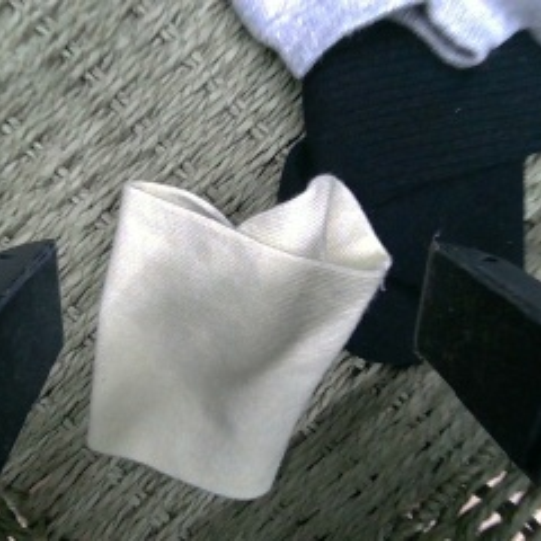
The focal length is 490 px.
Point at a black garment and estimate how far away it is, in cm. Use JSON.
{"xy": [424, 129], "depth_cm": 14.0}
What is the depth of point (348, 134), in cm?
14.1
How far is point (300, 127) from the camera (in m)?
0.15
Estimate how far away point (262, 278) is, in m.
0.12
